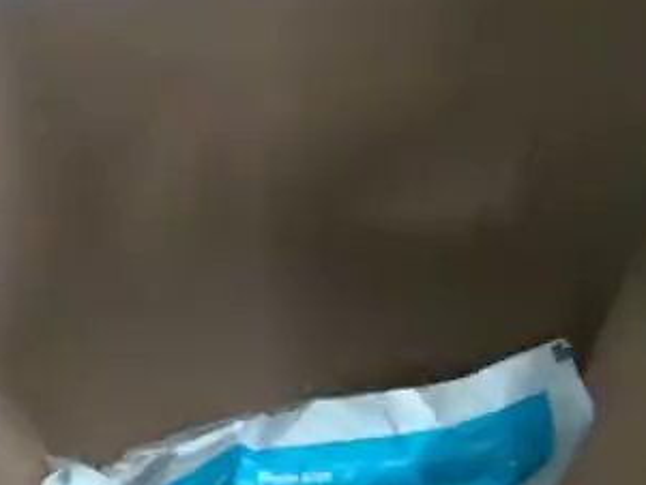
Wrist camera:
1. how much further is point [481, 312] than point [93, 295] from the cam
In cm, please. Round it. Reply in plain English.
Along the optical axis, point [481, 312] is offset behind point [93, 295] by 3 centimeters.
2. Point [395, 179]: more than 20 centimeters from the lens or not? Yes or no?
No.
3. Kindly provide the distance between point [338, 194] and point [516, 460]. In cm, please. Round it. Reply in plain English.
From point [338, 194] to point [516, 460] it is 6 centimeters.
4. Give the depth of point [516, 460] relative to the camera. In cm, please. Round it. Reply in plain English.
In camera coordinates, point [516, 460] has a depth of 15 centimeters.
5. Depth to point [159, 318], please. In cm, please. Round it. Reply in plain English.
Measured from the camera, point [159, 318] is 14 centimeters away.
